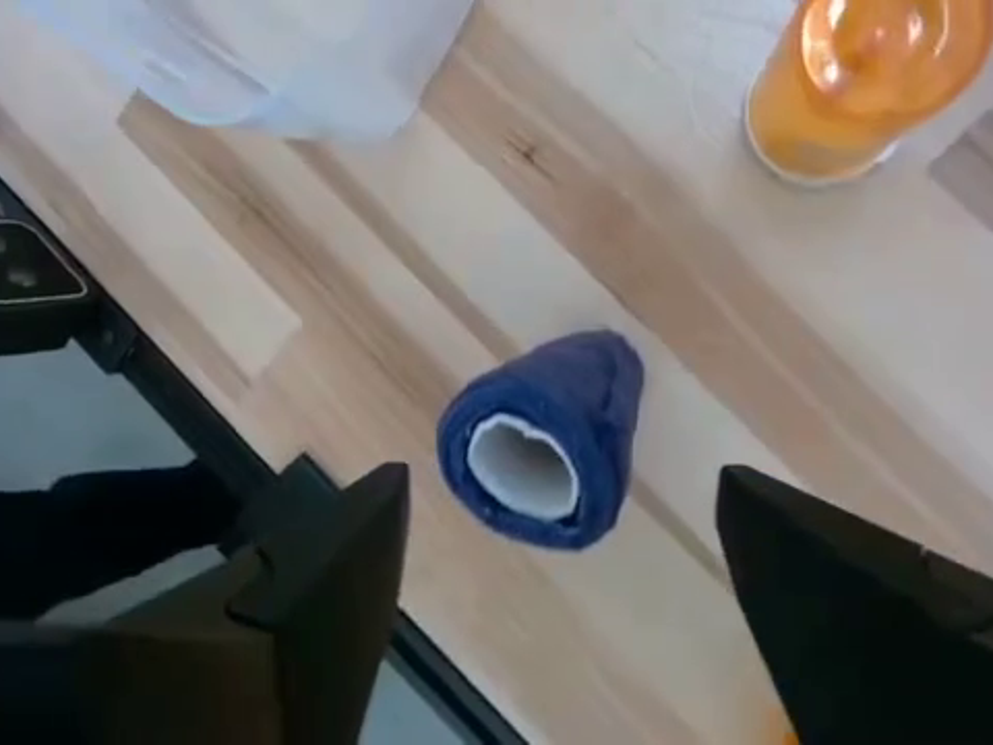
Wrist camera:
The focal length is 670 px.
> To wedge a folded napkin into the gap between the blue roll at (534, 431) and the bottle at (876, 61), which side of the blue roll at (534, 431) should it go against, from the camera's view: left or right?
right
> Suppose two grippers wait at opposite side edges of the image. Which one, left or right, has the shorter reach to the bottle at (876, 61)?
right
